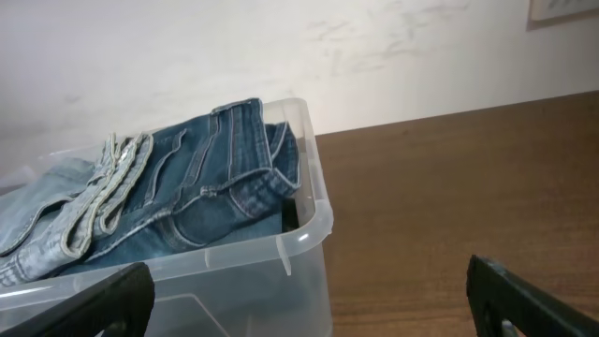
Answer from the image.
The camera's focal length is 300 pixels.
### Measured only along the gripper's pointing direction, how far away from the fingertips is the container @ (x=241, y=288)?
about 93 millimeters

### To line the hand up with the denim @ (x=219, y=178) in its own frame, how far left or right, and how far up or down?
left: 68 millimeters / down: 47 millimeters

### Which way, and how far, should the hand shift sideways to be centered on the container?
left: 41 millimeters

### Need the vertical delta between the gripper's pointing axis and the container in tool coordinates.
down: 102 millimeters

